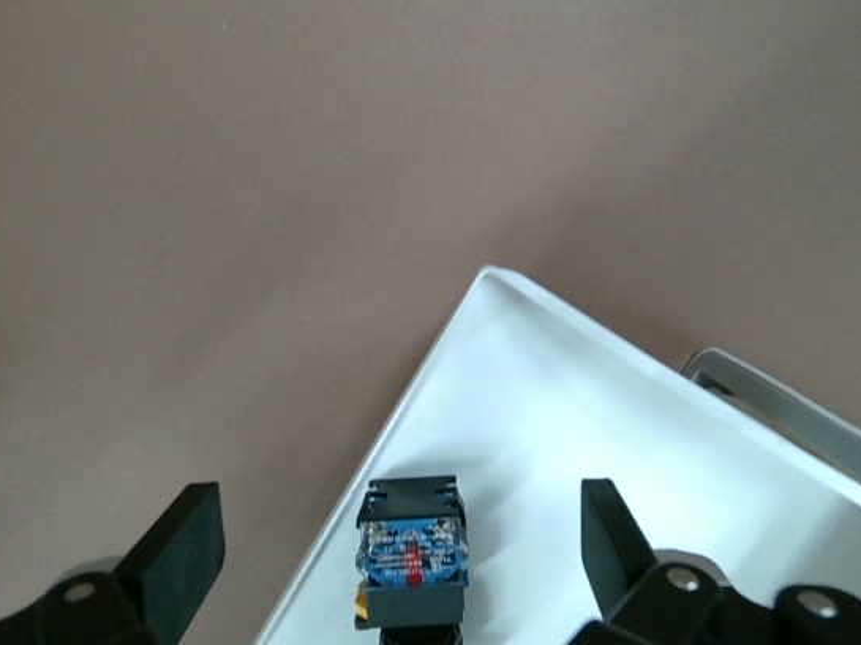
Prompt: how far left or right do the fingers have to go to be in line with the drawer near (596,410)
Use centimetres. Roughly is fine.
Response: right 7

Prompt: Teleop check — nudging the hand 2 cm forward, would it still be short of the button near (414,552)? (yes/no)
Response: Yes

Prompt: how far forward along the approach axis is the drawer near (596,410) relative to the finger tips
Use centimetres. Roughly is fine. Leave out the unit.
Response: 6

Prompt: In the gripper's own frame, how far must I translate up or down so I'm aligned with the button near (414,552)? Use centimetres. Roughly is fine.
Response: down 4

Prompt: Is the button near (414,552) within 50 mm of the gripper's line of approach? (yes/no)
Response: Yes

